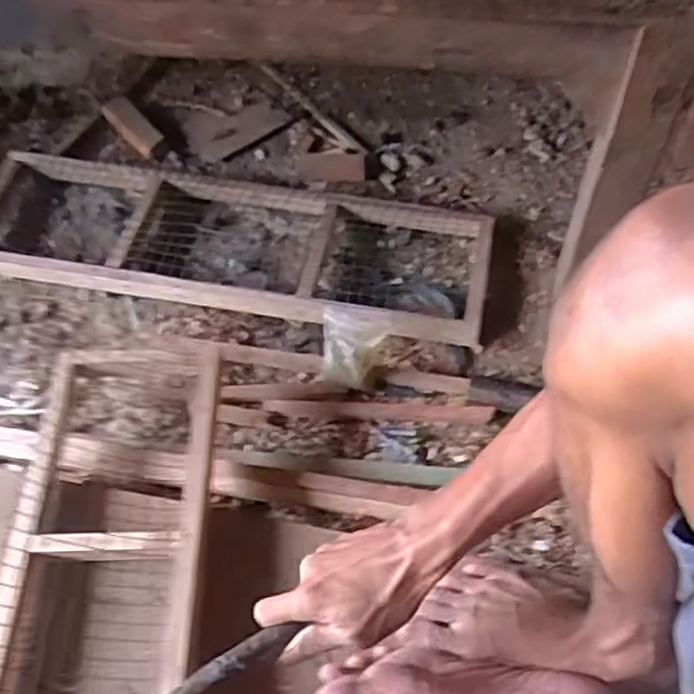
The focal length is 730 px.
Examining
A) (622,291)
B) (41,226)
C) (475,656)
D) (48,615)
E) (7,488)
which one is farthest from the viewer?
(41,226)

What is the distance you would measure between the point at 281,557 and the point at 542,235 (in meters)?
0.54

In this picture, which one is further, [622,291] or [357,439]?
[357,439]

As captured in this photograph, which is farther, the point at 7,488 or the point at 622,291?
the point at 7,488

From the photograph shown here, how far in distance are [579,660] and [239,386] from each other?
45.7 cm

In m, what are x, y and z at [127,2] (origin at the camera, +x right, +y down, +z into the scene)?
(-0.169, -0.261, 0.623)

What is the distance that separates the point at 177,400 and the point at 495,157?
1.818 ft

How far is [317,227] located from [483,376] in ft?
0.96

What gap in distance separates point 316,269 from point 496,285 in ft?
0.74

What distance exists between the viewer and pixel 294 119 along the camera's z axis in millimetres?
1082

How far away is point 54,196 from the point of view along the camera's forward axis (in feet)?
3.30

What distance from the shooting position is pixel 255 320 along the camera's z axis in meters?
0.88

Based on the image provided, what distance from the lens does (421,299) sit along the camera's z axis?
0.88 meters

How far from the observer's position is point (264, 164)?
3.386ft

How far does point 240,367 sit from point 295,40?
34.3 cm

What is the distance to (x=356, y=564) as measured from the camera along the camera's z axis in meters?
0.48

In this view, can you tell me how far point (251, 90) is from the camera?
1.12m

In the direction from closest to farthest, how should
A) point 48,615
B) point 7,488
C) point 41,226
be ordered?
1. point 48,615
2. point 7,488
3. point 41,226

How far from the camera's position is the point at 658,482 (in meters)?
0.30

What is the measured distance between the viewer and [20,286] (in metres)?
0.91

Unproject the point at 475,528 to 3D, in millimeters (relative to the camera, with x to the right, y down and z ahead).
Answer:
(84, 120, 456)

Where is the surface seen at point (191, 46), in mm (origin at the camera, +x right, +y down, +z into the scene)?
(-127, -243, 656)

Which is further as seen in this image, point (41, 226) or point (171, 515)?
point (41, 226)
